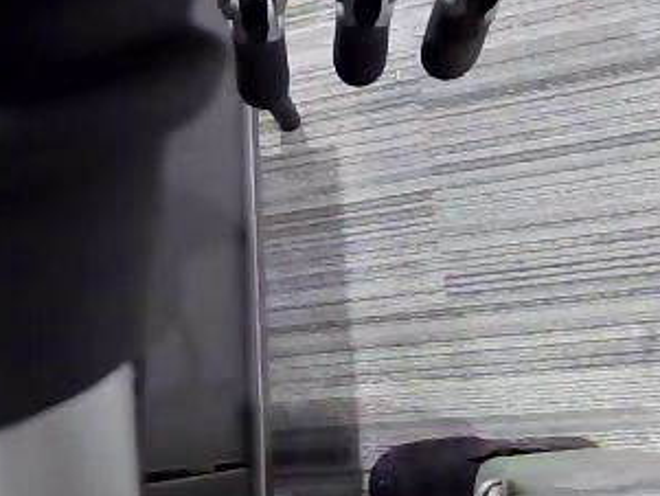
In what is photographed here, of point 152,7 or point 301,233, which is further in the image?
point 301,233

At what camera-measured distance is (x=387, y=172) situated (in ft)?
2.143

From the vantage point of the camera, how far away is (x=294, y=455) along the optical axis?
0.603 meters

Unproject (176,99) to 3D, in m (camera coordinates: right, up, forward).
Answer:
(-0.015, 0.015, 0.064)

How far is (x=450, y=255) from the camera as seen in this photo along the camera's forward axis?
2.033 ft

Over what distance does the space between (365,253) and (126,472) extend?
560 mm

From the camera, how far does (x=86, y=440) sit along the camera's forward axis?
7.0 cm

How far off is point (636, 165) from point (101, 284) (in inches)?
24.38

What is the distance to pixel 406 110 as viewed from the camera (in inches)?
26.24

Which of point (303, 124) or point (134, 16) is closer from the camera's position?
point (134, 16)

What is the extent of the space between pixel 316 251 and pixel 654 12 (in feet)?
1.251

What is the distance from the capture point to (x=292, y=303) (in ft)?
2.090

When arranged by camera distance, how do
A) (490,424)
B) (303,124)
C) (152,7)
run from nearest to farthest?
(152,7)
(490,424)
(303,124)

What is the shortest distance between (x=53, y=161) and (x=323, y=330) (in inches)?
22.63

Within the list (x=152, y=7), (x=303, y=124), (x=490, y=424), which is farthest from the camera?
(x=303, y=124)

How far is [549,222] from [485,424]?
185mm

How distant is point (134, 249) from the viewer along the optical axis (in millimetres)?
69

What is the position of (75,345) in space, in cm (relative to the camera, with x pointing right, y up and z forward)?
(-2.6, -1.0, 6.6)

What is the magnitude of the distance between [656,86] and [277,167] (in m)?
0.356

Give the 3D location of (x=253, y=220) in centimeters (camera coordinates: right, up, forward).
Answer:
(-6.4, 2.4, 56.4)

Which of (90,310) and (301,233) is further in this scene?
(301,233)

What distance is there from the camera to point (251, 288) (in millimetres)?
519

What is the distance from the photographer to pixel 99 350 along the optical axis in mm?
69
